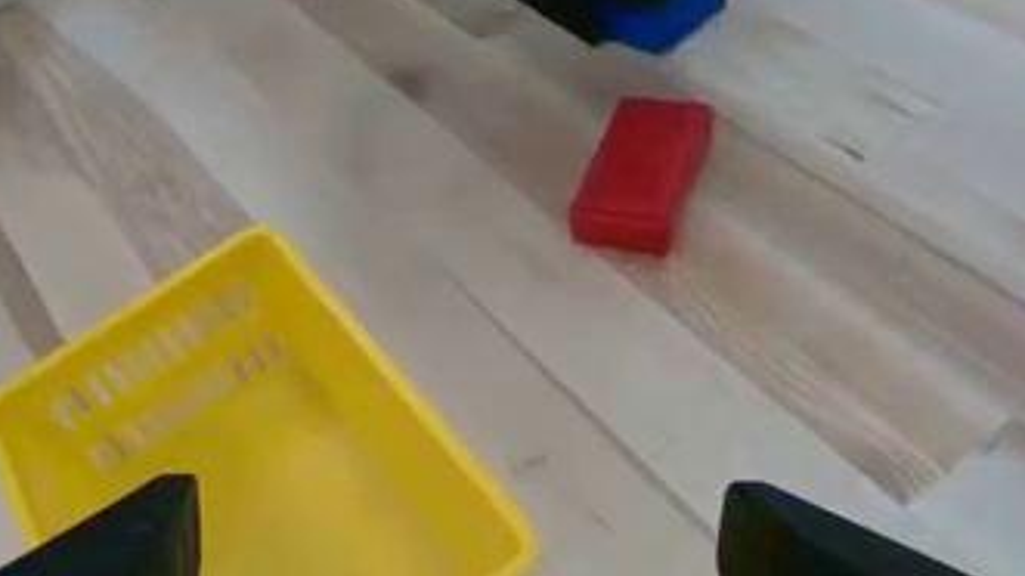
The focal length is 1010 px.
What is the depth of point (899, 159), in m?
0.353
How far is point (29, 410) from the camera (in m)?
0.322
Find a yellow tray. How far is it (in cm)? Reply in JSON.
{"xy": [233, 388], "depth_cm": 36.1}
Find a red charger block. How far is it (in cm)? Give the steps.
Location: (627, 209)
Endpoints: (597, 155), (689, 191)
Size in the image = sqrt((689 - 597)^2 + (191 - 155)^2) = 99 px
Physical size ≈ 3.6 cm
Distance from the camera = focal length * physical size / size in the image = 1010 * 3.6 / 99 = 36.7 cm
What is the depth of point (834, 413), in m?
0.305
